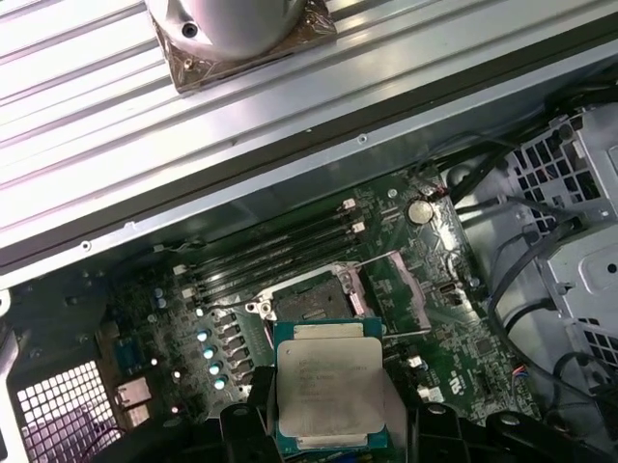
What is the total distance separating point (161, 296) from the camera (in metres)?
0.32

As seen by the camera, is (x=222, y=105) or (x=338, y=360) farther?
(x=222, y=105)

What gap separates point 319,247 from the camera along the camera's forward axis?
1.055 feet

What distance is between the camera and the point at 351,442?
0.15 metres

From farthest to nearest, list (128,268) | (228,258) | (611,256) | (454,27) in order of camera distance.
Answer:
(454,27) → (228,258) → (128,268) → (611,256)

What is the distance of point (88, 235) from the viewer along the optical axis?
177mm

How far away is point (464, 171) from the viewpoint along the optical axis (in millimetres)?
341

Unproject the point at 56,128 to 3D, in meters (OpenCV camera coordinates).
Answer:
(-0.239, -0.102, 0.363)

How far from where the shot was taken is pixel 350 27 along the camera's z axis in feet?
1.19

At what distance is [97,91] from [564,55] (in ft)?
1.24

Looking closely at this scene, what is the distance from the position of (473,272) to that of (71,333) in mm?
301

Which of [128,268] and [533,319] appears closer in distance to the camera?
[128,268]

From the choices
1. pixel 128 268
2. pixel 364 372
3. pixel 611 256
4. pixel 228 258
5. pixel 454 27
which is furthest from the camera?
pixel 454 27

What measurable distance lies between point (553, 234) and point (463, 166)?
0.369ft

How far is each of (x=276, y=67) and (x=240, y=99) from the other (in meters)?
0.05

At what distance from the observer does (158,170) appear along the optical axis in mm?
358

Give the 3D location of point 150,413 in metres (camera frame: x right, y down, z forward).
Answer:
(-0.120, 0.137, 0.292)

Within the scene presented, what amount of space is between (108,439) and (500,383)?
302mm

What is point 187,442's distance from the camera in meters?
0.10

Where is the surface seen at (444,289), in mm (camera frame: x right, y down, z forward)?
(114, 45, 316)

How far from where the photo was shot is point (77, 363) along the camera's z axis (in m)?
0.27

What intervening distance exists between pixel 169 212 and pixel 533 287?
1.007 ft

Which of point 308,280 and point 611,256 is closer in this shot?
point 611,256
